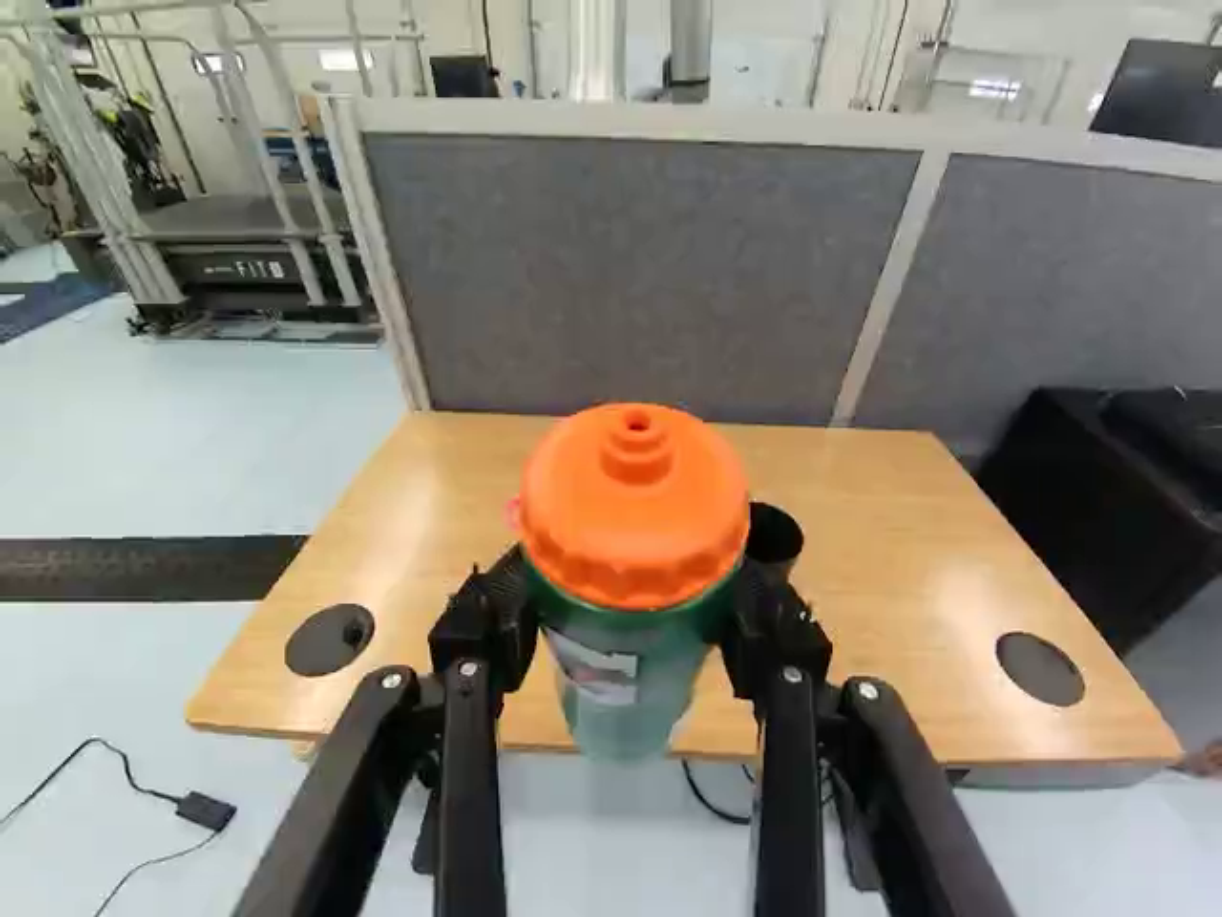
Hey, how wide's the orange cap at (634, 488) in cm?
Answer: around 6.2 cm
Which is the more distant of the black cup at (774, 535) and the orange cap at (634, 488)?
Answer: the black cup
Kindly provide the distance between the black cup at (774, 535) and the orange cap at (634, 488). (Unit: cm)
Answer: around 41.2 cm
